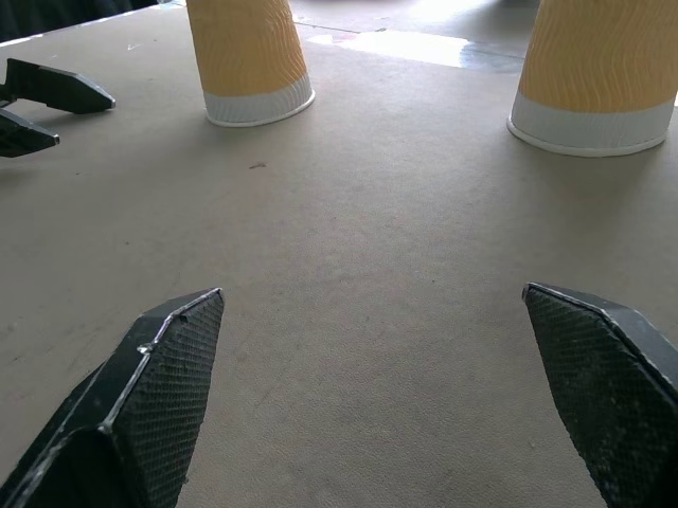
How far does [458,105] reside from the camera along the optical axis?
0.266 m

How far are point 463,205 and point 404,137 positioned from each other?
73 millimetres

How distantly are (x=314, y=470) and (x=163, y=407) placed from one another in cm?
5.8

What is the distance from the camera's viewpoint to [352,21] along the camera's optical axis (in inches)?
17.45

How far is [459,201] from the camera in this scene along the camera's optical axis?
190mm

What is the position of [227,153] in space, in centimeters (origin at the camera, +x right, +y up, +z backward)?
(-6.4, 5.9, -24.9)

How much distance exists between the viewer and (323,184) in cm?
21.3

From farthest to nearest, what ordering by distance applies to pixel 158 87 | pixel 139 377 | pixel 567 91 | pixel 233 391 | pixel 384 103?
pixel 158 87 → pixel 384 103 → pixel 567 91 → pixel 233 391 → pixel 139 377

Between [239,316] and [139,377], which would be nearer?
[139,377]

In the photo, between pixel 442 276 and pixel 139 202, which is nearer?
pixel 442 276

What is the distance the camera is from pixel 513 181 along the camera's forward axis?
0.197 meters

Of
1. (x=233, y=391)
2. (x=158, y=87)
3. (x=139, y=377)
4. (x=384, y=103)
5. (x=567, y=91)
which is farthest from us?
(x=158, y=87)

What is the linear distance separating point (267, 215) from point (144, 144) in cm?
12.9

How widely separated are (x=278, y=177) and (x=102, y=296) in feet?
0.335

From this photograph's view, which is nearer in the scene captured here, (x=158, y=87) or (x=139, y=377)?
(x=139, y=377)

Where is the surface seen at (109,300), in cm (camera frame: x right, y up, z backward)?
(-9.1, -1.9, -16.7)

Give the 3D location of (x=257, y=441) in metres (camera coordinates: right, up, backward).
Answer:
(-0.022, -0.054, -0.118)

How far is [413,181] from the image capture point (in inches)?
8.12

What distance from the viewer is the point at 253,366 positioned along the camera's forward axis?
0.447 ft

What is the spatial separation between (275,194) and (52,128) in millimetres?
223

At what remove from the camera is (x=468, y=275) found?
15.7cm

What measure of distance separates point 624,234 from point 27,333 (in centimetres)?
23.6

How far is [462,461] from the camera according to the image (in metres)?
0.107
